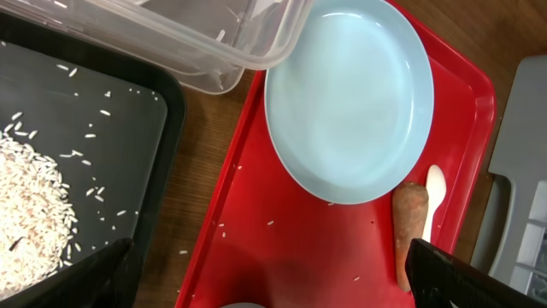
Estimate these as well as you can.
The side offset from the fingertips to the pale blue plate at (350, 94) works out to 7.4 cm right.
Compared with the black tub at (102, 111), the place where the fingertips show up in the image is lower.
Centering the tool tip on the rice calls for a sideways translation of 16.0 cm left.
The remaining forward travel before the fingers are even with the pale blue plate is 19.3 cm.
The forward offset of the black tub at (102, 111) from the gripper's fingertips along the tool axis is 11.2 cm.
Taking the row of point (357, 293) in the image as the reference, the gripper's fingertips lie above it.
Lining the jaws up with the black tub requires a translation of 11.8 cm left and 1.6 cm up.
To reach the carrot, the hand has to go right.
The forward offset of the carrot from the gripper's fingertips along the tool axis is 14.8 cm.
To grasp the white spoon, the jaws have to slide right.
